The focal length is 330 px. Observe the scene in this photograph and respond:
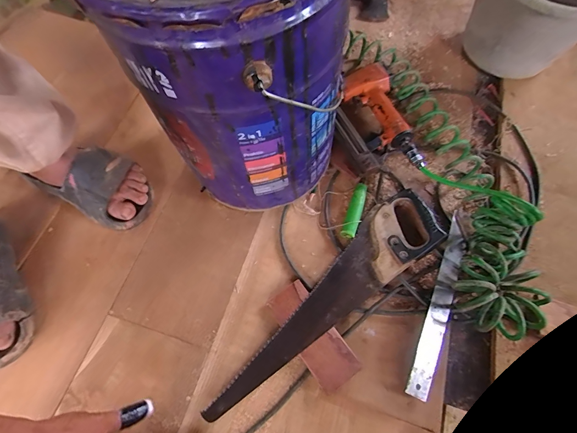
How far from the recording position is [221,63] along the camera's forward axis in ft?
0.950

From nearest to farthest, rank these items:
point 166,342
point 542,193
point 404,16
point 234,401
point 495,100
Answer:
1. point 234,401
2. point 166,342
3. point 542,193
4. point 495,100
5. point 404,16

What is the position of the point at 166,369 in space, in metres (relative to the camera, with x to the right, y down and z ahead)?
(-0.180, 0.226, 0.487)

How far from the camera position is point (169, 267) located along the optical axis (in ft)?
1.806

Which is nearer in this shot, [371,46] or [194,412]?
[194,412]

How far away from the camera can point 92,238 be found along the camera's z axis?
572 millimetres

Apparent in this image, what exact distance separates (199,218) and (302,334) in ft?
0.873

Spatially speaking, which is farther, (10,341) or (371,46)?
(371,46)

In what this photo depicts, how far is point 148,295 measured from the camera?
0.529 meters

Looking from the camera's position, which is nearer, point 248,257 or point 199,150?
point 199,150

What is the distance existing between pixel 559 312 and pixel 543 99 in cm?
44.0

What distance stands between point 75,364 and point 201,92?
0.443 meters

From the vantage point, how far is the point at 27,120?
472mm

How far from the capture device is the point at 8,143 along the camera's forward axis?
0.466 metres

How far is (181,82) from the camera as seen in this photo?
312mm

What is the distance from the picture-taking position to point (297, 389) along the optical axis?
468 mm

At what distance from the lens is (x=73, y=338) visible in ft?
1.655

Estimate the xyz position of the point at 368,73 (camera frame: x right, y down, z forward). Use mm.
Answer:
(162, -291, 670)

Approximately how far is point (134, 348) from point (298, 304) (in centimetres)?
25.7

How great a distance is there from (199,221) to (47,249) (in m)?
0.259

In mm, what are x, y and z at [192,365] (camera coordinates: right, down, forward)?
(-142, 220, 487)

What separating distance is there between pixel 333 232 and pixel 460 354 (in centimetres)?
26.9

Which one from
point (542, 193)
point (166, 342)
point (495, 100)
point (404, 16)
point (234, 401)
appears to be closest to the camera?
point (234, 401)
